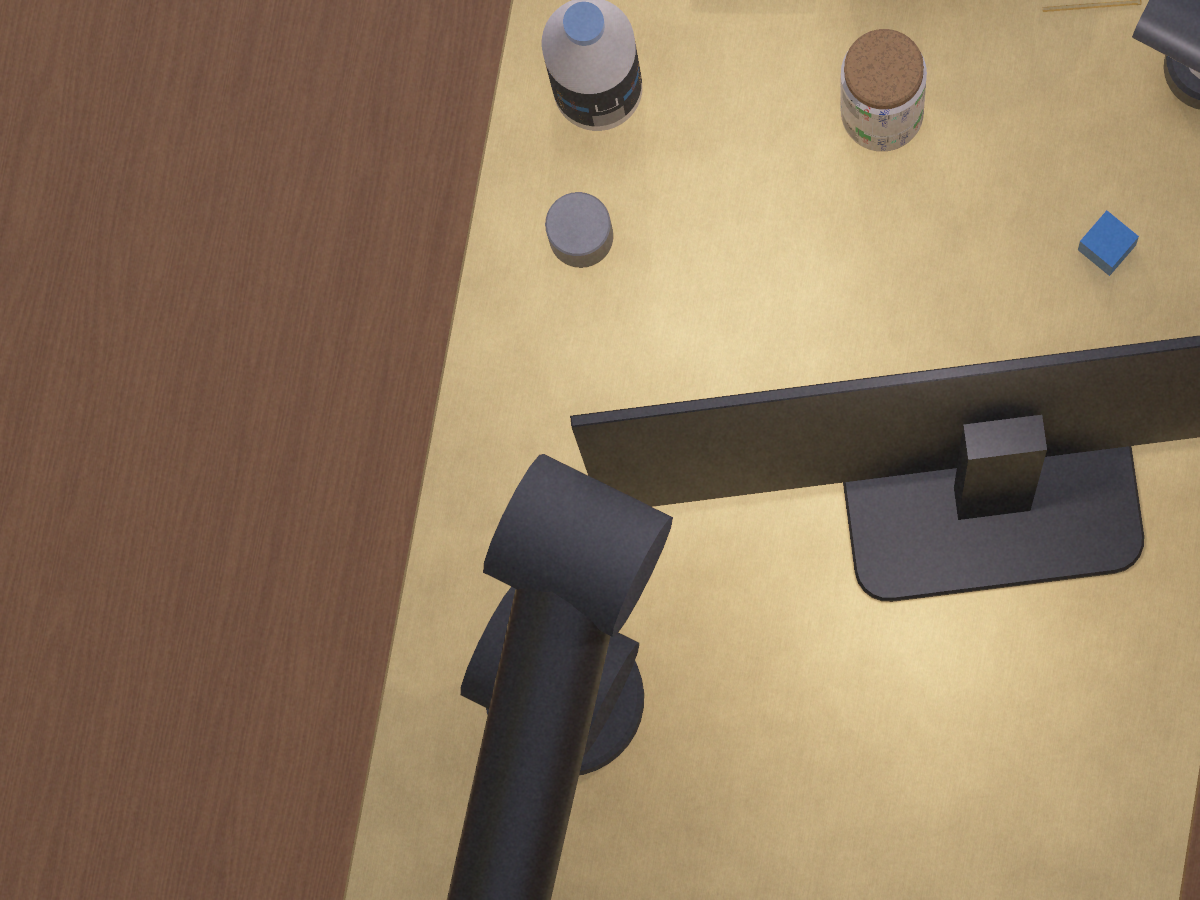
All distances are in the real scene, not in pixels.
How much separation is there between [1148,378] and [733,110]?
0.541m

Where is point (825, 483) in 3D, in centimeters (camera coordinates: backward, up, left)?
(-320.7, -2.5, -16.7)

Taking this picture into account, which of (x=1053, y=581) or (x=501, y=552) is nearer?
(x=501, y=552)

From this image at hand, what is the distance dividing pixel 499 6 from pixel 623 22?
1.089 metres

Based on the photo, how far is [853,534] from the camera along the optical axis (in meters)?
3.286

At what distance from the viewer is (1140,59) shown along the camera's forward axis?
334.7 centimetres

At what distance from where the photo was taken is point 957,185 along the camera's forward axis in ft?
10.952

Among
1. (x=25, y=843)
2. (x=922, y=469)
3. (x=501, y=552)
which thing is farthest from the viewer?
(x=25, y=843)

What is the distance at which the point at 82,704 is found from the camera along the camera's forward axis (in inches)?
165.61

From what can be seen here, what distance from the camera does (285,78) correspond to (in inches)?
169.41

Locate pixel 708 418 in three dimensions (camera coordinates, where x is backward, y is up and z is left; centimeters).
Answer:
(-289.1, 2.1, -7.2)

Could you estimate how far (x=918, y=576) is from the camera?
3278 mm

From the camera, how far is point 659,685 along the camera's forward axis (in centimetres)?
328.4

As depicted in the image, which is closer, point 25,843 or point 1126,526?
point 1126,526

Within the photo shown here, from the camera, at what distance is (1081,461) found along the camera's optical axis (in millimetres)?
3286

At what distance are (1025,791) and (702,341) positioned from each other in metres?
0.422

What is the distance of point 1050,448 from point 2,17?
154.2 cm
